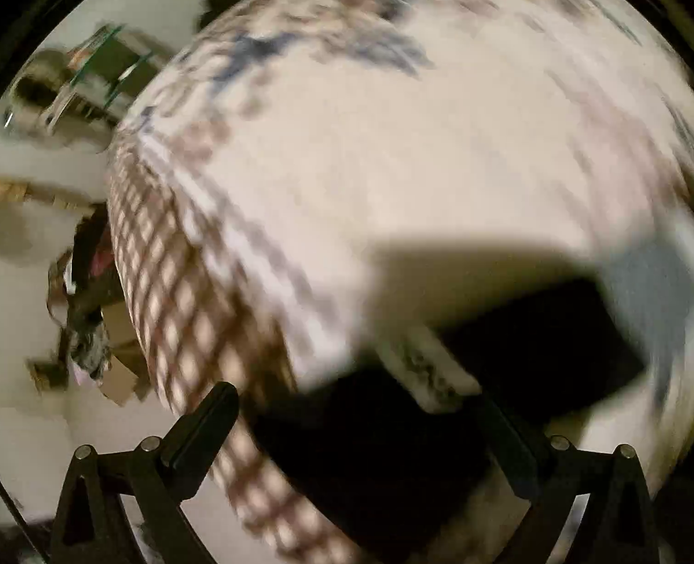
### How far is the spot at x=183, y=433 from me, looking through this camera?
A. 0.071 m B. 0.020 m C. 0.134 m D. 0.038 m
A

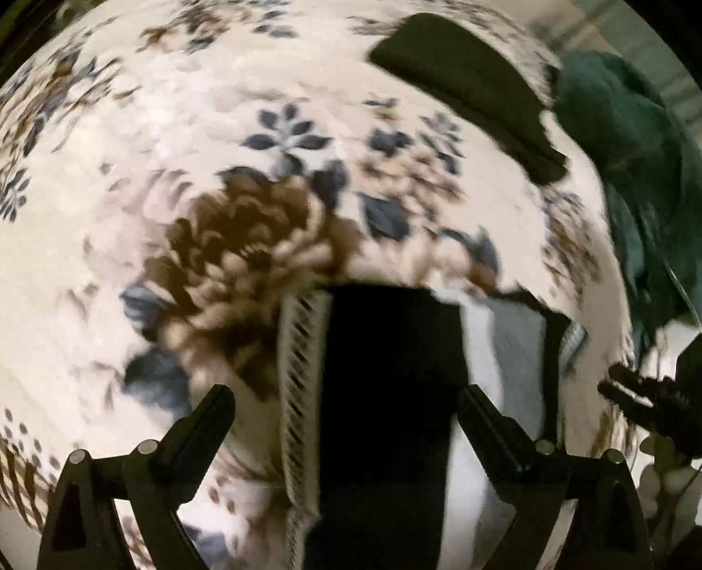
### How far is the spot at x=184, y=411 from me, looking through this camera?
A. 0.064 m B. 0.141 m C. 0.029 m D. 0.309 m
B

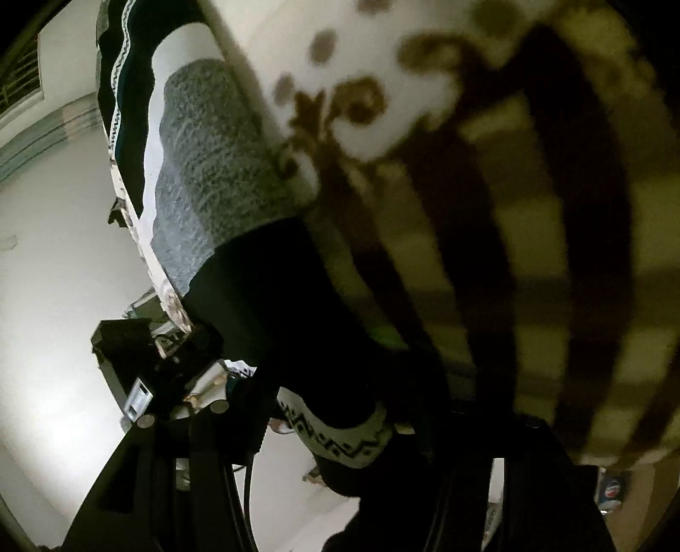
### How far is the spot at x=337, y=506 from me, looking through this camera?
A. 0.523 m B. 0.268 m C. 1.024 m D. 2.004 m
D

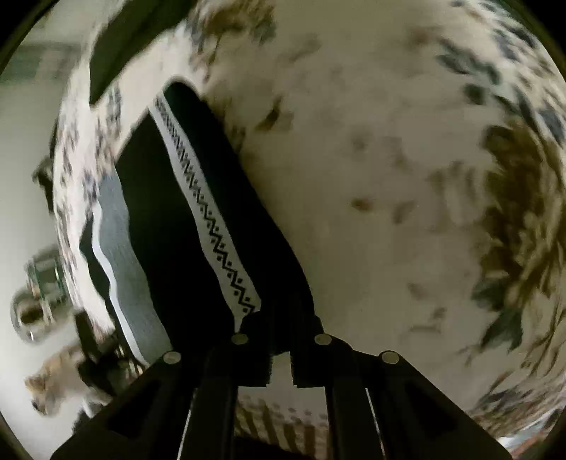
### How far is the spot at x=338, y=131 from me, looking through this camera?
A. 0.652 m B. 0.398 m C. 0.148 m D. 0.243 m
C

